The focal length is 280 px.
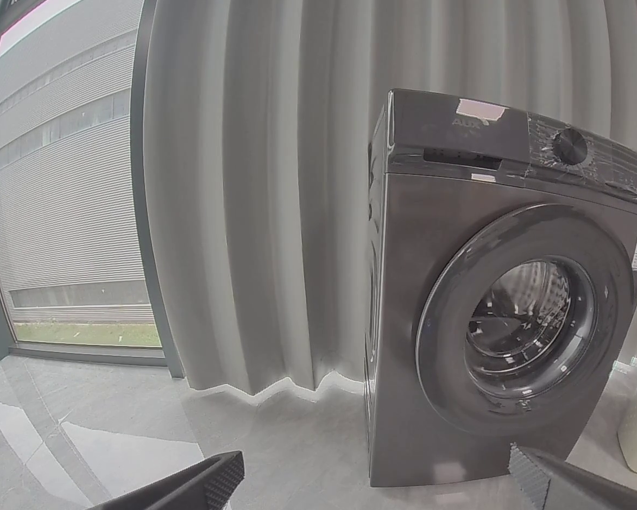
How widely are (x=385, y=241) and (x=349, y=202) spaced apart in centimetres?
43.7

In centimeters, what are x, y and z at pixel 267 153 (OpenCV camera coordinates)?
(-14.9, -29.4, 82.2)

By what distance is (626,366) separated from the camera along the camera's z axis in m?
0.810

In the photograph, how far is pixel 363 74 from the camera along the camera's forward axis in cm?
72.6

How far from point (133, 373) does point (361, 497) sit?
3.665ft

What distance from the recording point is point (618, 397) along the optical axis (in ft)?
2.149

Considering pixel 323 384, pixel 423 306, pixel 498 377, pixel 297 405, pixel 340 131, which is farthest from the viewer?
pixel 323 384

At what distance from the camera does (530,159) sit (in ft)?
1.144

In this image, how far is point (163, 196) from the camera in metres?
0.831

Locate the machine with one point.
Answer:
(500,287)

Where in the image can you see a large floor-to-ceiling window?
(56, 167)

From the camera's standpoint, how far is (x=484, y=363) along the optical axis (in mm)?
526

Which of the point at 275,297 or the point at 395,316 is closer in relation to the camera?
the point at 395,316

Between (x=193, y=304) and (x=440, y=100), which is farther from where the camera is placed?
(x=193, y=304)

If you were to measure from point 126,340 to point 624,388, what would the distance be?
7.917 feet

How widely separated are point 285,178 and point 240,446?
0.791m

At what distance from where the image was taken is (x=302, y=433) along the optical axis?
2.511ft

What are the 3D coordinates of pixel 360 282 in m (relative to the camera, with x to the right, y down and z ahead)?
(0.129, 0.084, 0.860)

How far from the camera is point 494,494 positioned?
1.486ft
